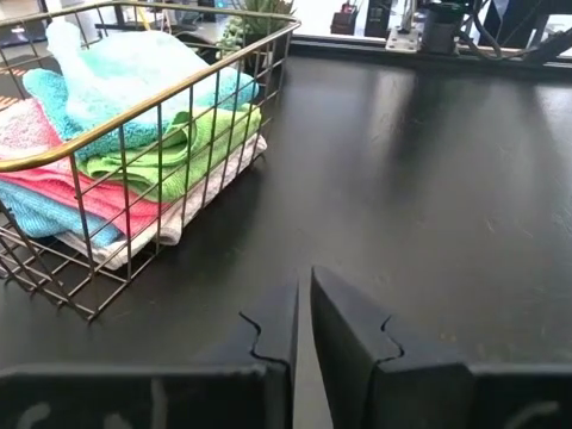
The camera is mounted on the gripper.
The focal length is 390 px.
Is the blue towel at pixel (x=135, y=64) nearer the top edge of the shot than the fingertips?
yes

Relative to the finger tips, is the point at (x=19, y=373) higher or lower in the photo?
lower

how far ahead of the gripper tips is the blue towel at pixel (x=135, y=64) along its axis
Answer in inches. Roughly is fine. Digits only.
9

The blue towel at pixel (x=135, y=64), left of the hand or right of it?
left

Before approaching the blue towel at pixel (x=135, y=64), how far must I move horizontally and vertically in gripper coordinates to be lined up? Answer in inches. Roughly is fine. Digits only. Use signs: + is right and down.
(-5, -3)

